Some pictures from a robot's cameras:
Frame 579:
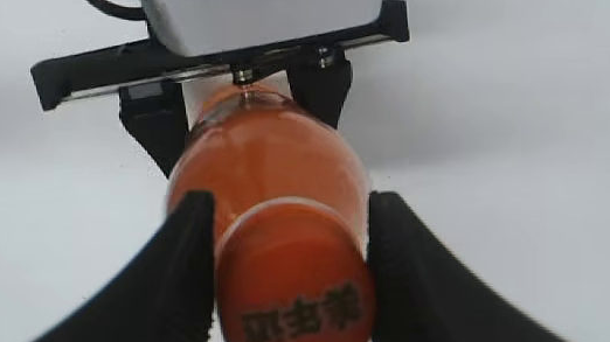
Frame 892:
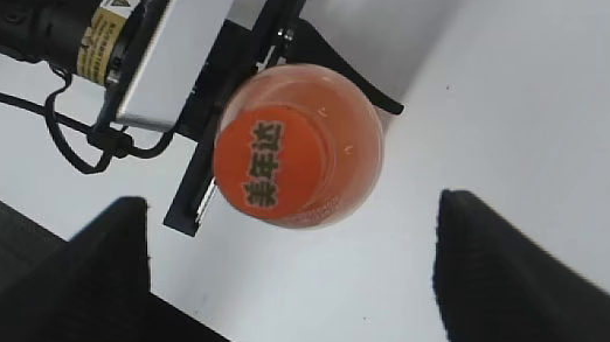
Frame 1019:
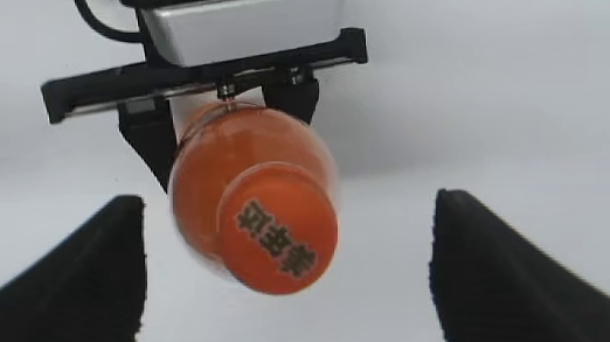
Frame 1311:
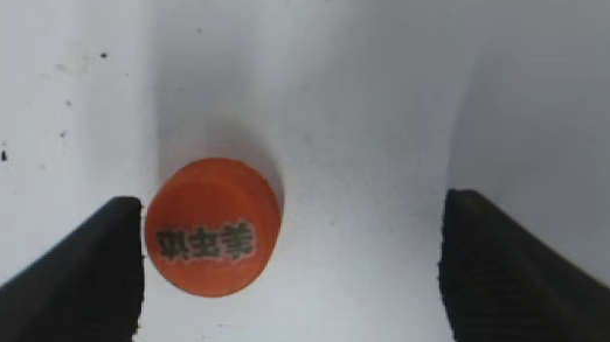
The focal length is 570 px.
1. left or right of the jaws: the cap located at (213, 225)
Left.
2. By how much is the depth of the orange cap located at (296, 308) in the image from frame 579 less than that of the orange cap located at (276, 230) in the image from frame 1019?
4 centimeters.
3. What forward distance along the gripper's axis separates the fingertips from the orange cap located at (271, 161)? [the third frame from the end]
3 centimeters.
